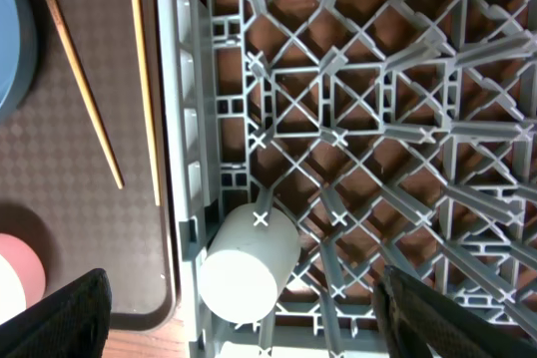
In this image, is the white cup at (248, 266) narrower than 1 inch? Answer in JSON.

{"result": false}

What length does the white cup at (248, 266) have, in inches? Answer in JSON.

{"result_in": 3.8}

Depth estimate for the white cup at (248, 266), please. (Unit: inches) Answer in JSON.

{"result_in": 8.9}

